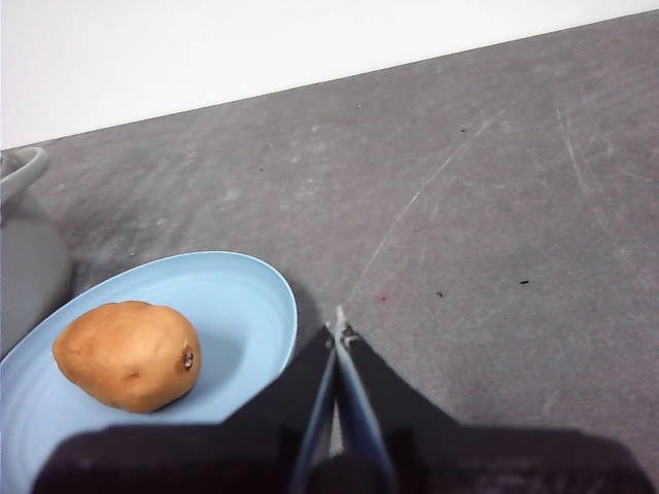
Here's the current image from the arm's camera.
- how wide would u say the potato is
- Approx. 5.8 cm
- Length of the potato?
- Approx. 8.6 cm
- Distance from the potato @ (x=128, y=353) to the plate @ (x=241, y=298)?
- Approx. 10.1 cm
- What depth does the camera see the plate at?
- Approx. 33.1 cm
